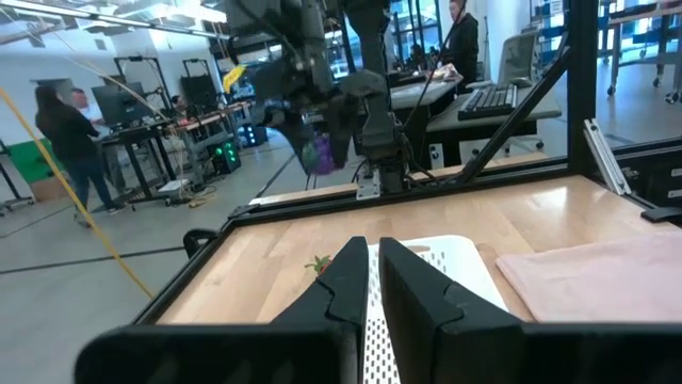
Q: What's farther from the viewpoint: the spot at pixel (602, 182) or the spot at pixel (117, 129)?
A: spot at pixel (117, 129)
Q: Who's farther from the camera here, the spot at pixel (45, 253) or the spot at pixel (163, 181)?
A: spot at pixel (163, 181)
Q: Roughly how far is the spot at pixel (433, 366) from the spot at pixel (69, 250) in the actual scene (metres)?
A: 4.03
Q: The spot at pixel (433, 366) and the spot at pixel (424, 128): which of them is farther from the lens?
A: spot at pixel (424, 128)
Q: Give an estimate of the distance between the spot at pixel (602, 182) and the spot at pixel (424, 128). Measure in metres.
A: 0.48
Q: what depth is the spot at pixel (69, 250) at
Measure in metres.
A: 3.15
